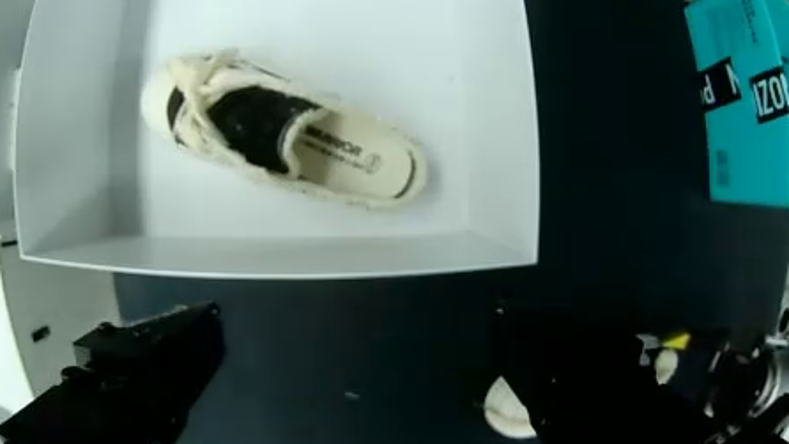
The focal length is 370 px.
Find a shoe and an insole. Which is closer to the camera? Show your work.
Shoe: pixel (225, 108), depth ≈ 28.2 cm
Insole: pixel (347, 153), depth ≈ 31.3 cm
Comparison: 28.2 < 31.3
Closer to the camera: shoe
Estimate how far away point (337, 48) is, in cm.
34.0
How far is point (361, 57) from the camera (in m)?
0.341
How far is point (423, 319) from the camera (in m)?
0.346
